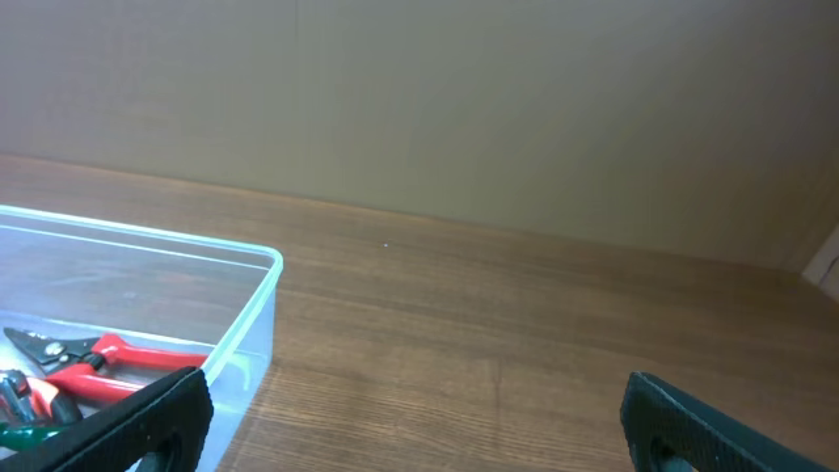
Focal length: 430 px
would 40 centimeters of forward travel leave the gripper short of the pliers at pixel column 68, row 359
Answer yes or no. no
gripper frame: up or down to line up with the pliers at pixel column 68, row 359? down
